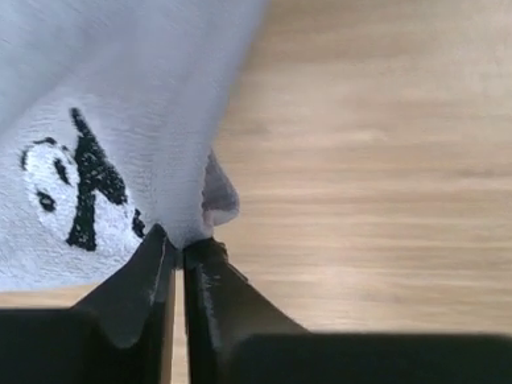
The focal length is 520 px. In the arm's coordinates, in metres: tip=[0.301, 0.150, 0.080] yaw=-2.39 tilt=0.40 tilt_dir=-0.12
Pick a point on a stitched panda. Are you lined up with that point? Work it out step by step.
Stitched panda: at (77, 189)
Going straight down, the gripper lands at: (228, 122)
Offset right in the picture ~ -0.060 m
Offset up in the picture ~ -0.032 m
Picture right, in the arm's axes = (cos(yaw), sin(yaw)) = (cos(-2.39), sin(-2.39)) = (-0.731, -0.683)
Picture up, in the arm's axes = (-sin(yaw), cos(yaw)) = (0.683, -0.731)
Move = offset right * picture right + offset up * picture up = -0.060 * (-0.731, -0.683) + (-0.032) * (0.683, -0.731) = (0.022, 0.064) m
Target = tip + move = (0.301, 0.150) + (0.022, 0.064) = (0.323, 0.214) m
Length of the move = sqrt(0.022**2 + 0.064**2) = 0.068 m
Lined up (within 0.02 m)? 0.068 >= 0.02, so no
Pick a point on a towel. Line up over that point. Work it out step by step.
Towel: at (9, 36)
Going straight down, the gripper lands at: (228, 122)
Offset right in the picture ~ -0.088 m
Offset up in the picture ~ 0.029 m
Picture right, in the arm's axes = (cos(yaw), sin(yaw)) = (cos(-2.39), sin(-2.39)) = (-0.731, -0.683)
Picture up, in the arm's axes = (-sin(yaw), cos(yaw)) = (0.683, -0.731)
Move = offset right * picture right + offset up * picture up = -0.088 * (-0.731, -0.683) + 0.029 * (0.683, -0.731) = (0.084, 0.039) m
Target = tip + move = (0.301, 0.150) + (0.084, 0.039) = (0.385, 0.189) m
Length of the move = sqrt(0.084**2 + 0.039**2) = 0.093 m
Lined up before the move (within 0.02 m)? 0.093 >= 0.02, so no
